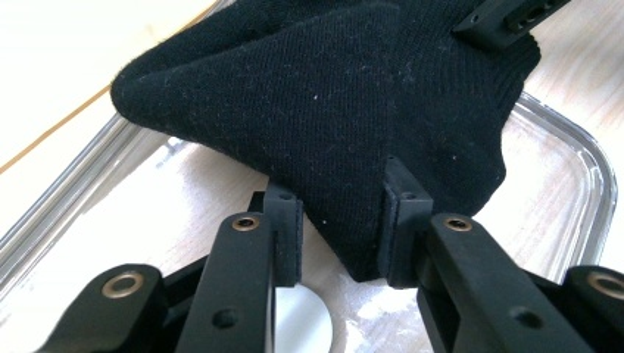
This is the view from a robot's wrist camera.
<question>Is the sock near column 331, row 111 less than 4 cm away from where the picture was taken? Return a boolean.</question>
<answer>False</answer>
